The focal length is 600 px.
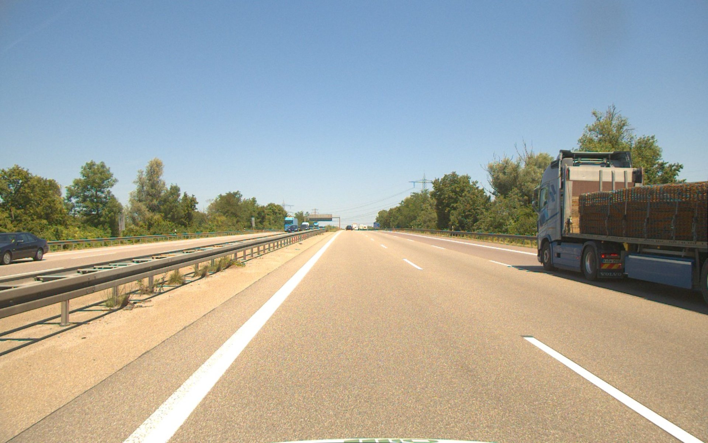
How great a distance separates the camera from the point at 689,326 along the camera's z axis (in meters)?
9.18

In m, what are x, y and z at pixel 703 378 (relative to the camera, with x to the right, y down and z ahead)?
(3.51, 1.56, 6.09)

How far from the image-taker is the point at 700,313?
10.6m

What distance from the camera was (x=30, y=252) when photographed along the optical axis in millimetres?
29491

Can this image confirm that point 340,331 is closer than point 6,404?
No

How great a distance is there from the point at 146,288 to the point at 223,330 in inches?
206

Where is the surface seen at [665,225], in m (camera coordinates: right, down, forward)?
(6.89, 0.17, 13.40)

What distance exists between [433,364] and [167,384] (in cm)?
275

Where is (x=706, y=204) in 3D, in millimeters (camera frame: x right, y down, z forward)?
(6888, -251, 11830)

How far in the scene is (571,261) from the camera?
1868 centimetres

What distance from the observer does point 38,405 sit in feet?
16.3

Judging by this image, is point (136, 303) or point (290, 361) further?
point (136, 303)

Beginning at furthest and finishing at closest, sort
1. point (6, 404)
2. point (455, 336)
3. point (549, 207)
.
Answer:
point (549, 207) → point (455, 336) → point (6, 404)

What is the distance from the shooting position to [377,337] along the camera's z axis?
7924mm

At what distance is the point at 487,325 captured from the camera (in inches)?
357

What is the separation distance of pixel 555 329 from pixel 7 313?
726 cm

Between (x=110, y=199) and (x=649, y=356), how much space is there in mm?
75218

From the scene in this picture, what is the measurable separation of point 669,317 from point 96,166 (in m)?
73.3

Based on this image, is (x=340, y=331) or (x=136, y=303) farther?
(x=136, y=303)

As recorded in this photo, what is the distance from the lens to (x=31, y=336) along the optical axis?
26.6ft

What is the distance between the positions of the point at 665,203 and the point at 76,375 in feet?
40.8

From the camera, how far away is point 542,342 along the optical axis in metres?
7.78

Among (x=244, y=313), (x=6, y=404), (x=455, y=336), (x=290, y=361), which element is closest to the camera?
(x=6, y=404)
